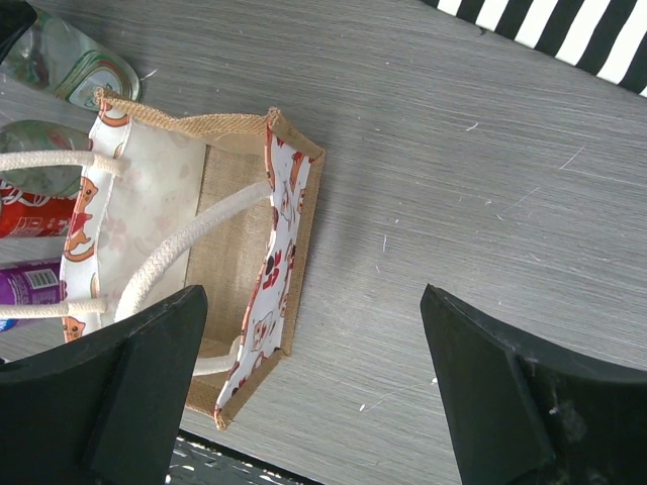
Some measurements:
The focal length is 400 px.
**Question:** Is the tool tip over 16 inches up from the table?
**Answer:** nope

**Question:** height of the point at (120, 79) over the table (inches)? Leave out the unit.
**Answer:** 1.7

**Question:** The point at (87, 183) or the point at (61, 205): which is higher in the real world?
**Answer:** point at (87, 183)

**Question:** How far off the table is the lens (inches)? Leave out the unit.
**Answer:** 15.6

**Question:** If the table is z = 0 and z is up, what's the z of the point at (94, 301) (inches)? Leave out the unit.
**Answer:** 5.2

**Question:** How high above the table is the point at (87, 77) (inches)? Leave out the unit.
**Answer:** 2.9

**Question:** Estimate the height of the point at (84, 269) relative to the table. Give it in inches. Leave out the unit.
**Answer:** 5.2

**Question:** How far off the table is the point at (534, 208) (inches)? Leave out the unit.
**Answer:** 0.0

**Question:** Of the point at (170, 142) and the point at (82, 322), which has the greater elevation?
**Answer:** point at (82, 322)

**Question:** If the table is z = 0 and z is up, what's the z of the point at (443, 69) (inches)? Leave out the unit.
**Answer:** 0.0

